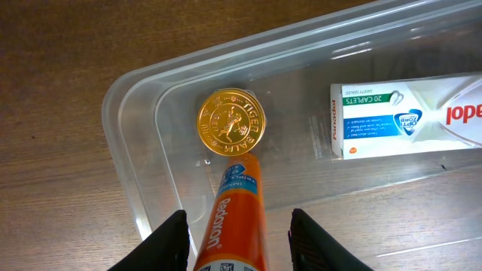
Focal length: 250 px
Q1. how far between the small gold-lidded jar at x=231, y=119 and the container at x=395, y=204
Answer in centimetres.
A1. 16.5

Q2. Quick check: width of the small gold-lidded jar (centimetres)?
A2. 4.0

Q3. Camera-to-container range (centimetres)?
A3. 20.6

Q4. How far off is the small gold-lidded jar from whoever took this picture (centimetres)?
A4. 14.4

